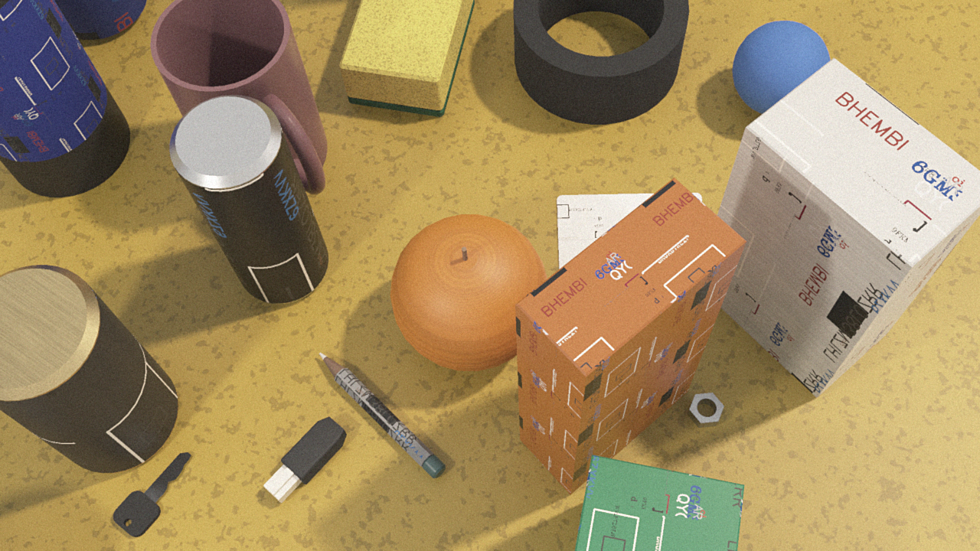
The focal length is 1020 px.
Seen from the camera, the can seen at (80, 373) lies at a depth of 448 mm.
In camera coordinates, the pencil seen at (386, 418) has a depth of 545 mm.
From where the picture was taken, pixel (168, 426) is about 544 mm away.
